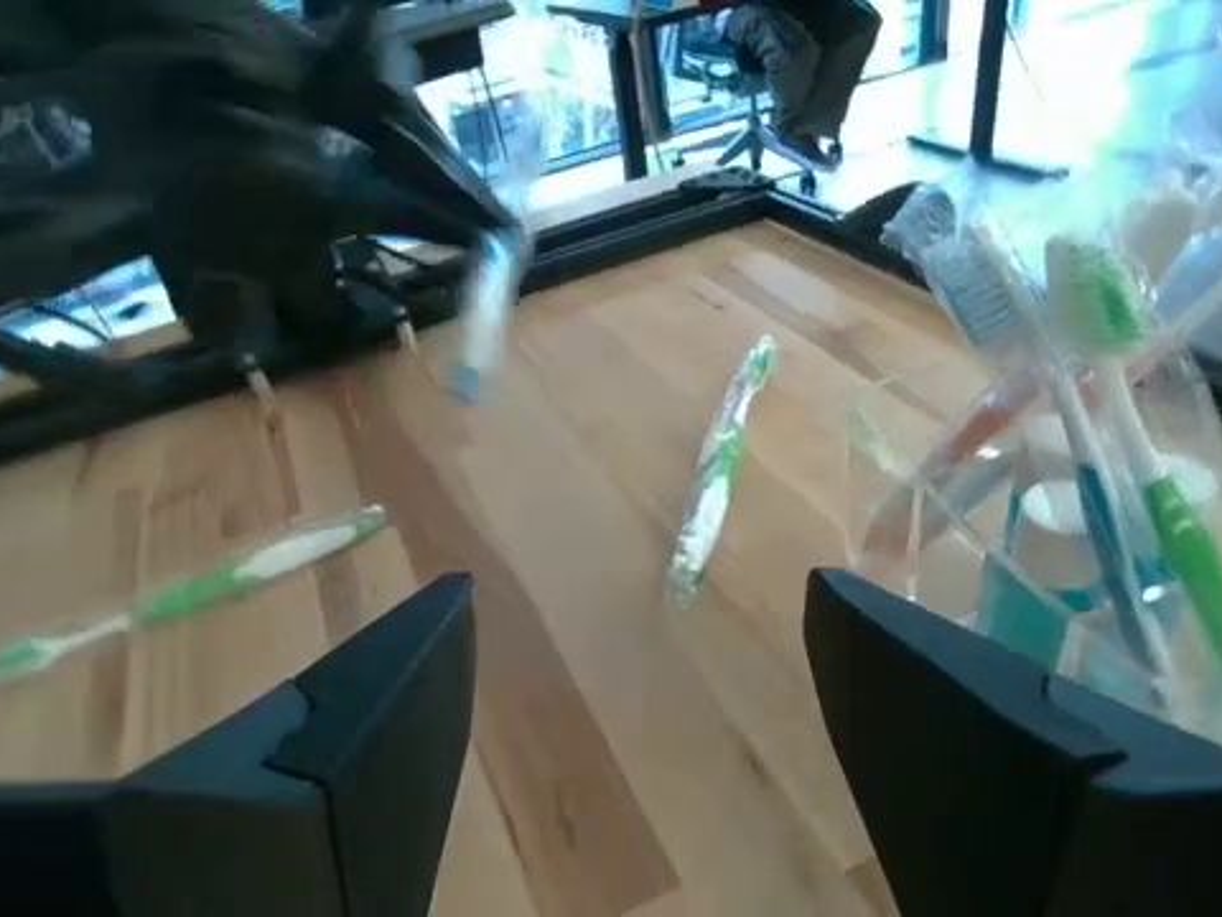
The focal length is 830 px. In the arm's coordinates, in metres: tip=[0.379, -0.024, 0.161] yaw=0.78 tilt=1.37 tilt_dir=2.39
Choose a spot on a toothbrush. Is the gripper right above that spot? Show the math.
Toothbrush: pixel (26, 658)
Spot straight below the gripper: below the image
Error right in the image ≈ -0.297 m
Error up in the image ≈ 0.184 m
Image right, in the arm's axes = (cos(yaw), sin(yaw)) = (cos(0.78), sin(0.78)) = (0.711, 0.703)
Image up, in the arm's axes = (-sin(yaw), cos(yaw)) = (-0.703, 0.711)
Move = error right · image right + error up · image up = -0.297 · (0.711, 0.703) + 0.184 · (-0.703, 0.711) = (-0.341, -0.078) m
Goal = tip + move = (0.379, -0.024) + (-0.341, -0.078) = (0.038, -0.102) m
Length of the move = √((-0.341)² + (-0.078)²) = 0.350 m
Lined up (within 0.02 m)? 0.350 ≥ 0.02, so no
